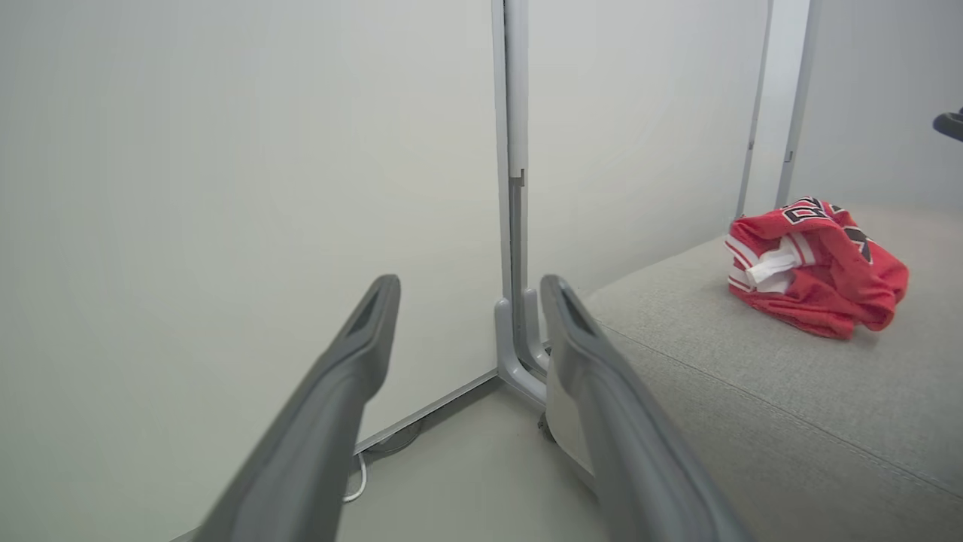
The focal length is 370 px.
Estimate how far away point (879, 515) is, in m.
0.26
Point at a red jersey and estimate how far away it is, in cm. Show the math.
Pixel: (816, 267)
Endpoints: (789, 324), (841, 208)
Apparent size = √((841 - 789)² + (324 - 208)²) = 127 px
Actual size ≈ 14.2 cm
Distance = focal length · actual size / apparent size = 370 · 14.2 / 127 = 41.4 cm
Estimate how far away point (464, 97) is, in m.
0.62
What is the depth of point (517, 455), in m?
0.70
